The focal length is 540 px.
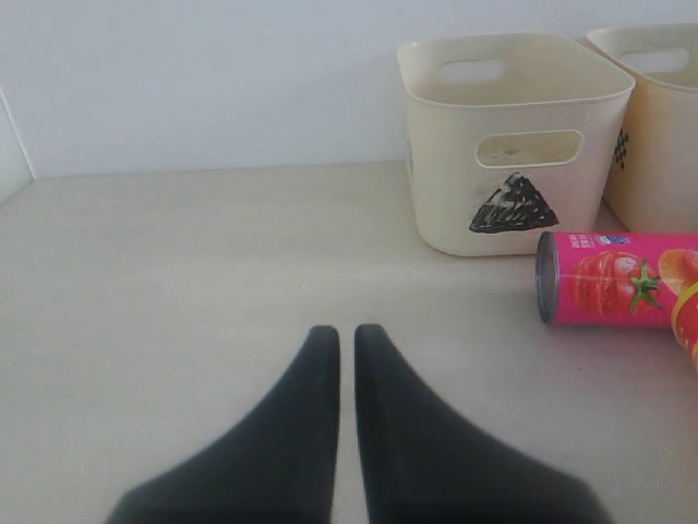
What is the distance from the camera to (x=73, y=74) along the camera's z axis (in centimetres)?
65.6

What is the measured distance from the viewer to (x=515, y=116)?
399mm

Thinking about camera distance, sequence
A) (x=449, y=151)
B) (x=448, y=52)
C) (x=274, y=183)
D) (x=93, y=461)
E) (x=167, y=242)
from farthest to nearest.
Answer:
(x=274, y=183)
(x=448, y=52)
(x=167, y=242)
(x=449, y=151)
(x=93, y=461)

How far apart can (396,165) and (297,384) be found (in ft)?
2.01

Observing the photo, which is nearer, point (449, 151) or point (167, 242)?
point (449, 151)

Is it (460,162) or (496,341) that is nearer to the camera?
(496,341)

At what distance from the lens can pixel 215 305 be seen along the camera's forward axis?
0.45 metres

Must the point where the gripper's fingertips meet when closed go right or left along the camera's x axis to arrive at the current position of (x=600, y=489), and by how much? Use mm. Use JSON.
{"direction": "right", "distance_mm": 134}

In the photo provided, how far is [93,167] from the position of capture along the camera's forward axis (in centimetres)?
72.2

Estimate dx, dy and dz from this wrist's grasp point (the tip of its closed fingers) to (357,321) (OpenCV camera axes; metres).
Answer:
(0.007, 0.034, 0.303)

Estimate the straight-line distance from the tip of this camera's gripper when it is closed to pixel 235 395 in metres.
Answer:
0.27

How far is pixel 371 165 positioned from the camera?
0.69 meters

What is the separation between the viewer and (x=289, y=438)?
0.07 metres

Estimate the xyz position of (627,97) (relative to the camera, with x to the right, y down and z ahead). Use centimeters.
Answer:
(21.3, -10.6, 41.2)

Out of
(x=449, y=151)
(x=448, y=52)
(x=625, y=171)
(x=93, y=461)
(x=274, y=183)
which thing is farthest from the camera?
(x=274, y=183)

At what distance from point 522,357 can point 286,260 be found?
230 mm

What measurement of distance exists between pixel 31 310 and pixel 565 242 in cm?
43.4

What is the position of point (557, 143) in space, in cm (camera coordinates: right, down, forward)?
(21.0, -9.4, 53.7)

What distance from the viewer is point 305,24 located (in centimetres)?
61.1

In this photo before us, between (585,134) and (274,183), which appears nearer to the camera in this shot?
(585,134)

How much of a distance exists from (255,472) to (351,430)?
55mm

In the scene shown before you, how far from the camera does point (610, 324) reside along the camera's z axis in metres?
0.38

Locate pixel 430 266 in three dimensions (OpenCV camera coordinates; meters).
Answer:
(0.075, 0.026, 0.481)

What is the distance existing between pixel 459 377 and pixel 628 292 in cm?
12.5

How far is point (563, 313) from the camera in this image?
37.5 cm

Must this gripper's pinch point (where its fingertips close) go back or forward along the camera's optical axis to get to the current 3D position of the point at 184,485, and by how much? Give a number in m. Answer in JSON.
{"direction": "back", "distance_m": 0.063}

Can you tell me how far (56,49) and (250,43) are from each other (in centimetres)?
23.2
